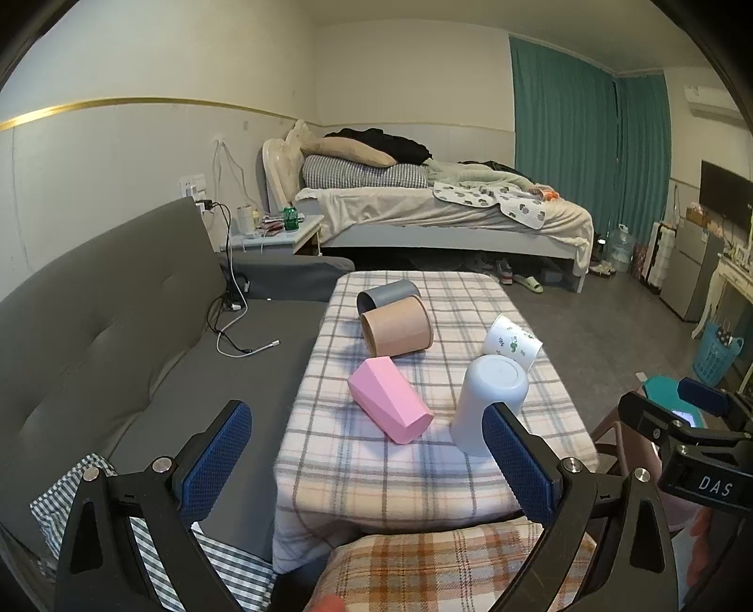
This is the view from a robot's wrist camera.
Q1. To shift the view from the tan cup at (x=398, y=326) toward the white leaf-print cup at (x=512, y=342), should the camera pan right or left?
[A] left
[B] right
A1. [B] right

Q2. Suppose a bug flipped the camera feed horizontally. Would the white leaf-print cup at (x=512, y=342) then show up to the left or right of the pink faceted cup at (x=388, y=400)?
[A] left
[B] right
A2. [A] left

